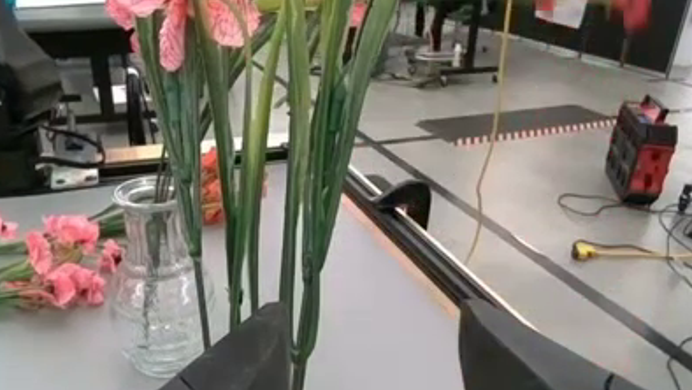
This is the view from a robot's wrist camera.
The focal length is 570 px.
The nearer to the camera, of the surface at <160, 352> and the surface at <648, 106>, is the surface at <160, 352>.
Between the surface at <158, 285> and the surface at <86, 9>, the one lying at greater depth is the surface at <86, 9>.
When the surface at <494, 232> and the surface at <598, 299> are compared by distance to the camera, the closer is the surface at <598, 299>.
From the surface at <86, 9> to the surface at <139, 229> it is 86 centimetres.
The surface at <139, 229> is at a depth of 36 centimetres.
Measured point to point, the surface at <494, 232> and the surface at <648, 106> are 137 centimetres apart.
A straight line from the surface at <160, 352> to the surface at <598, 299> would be 223 centimetres long.
